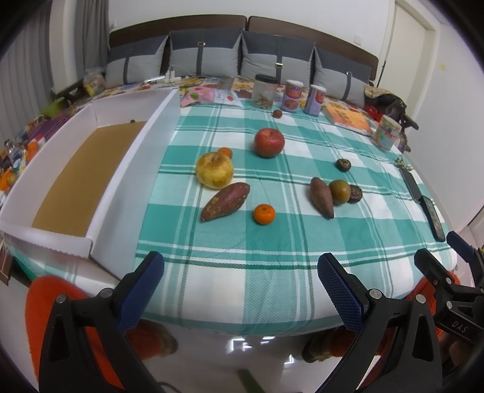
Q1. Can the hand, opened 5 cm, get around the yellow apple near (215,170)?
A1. No

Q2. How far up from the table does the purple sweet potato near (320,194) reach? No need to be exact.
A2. Its top is 3 cm up.

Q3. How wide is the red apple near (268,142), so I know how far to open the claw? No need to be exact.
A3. Somewhere near 7 cm.

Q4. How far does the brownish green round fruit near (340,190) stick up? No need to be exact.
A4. It stands 4 cm high.

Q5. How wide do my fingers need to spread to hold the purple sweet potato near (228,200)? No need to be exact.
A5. roughly 4 cm

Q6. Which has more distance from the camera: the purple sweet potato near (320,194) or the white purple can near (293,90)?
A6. It's the white purple can.

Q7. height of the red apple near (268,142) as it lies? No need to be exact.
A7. I'd say 5 cm.

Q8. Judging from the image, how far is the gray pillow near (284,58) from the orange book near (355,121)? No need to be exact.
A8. I'd say 87 cm.

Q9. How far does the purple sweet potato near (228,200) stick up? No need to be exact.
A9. It's 4 cm tall.

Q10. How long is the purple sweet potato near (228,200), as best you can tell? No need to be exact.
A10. I'd say 9 cm.

